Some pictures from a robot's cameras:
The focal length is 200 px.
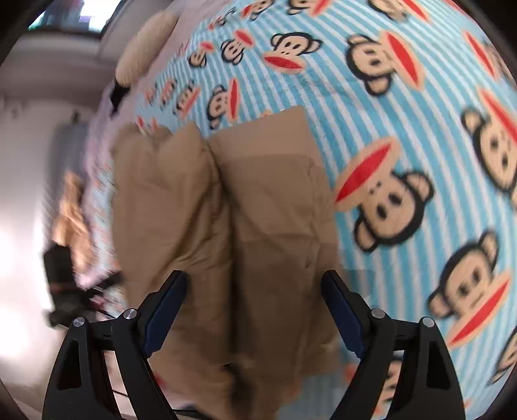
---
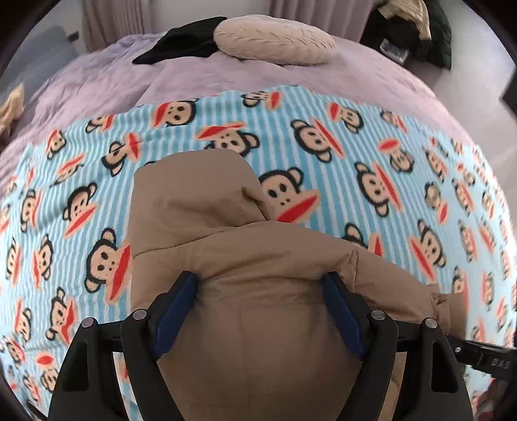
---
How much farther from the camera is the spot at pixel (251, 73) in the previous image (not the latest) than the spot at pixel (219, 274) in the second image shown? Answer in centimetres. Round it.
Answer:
11
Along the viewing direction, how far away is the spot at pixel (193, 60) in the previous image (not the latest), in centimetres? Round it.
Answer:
31
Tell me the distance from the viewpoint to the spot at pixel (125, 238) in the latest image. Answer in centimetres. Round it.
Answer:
19
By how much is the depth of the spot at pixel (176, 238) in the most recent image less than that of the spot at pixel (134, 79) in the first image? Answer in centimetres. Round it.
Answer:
41
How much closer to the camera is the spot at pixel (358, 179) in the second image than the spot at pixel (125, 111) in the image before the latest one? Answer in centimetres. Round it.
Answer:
39
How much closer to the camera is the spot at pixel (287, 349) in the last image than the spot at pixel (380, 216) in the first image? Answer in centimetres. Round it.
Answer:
4
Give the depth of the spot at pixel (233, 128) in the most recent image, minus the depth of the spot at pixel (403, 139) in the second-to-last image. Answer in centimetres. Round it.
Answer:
14
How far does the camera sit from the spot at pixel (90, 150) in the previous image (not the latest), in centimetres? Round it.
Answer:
101
